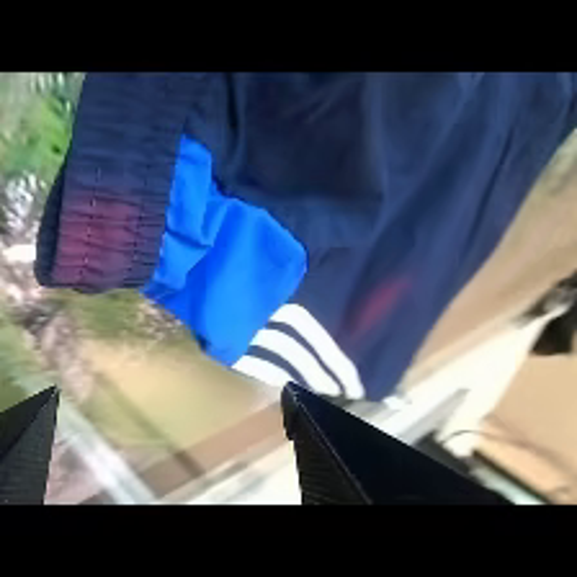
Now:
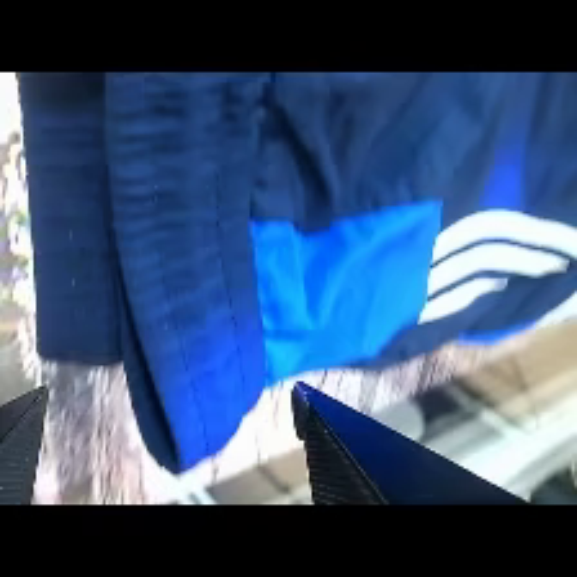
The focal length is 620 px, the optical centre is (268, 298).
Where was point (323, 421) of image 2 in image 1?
on the gripper
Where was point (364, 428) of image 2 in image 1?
on the gripper
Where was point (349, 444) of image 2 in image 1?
on the gripper
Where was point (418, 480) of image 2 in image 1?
on the gripper
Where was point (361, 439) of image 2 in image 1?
on the gripper
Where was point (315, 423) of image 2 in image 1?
on the gripper
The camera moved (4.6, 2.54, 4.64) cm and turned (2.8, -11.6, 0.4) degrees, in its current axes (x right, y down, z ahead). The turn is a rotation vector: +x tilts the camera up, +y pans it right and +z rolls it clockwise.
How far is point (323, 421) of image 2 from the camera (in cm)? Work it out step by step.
Match in image 1: it moves with the camera, so can't triangulate
Depth ≈ 14.1 cm
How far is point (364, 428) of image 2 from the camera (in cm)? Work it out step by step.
Match in image 1: it moves with the camera, so can't triangulate
Depth ≈ 13.3 cm
